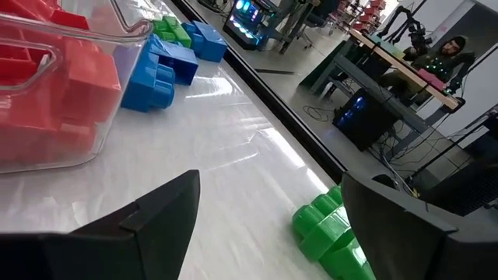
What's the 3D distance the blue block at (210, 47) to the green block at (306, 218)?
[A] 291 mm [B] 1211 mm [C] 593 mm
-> A
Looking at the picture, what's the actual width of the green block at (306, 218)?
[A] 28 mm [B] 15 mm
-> A
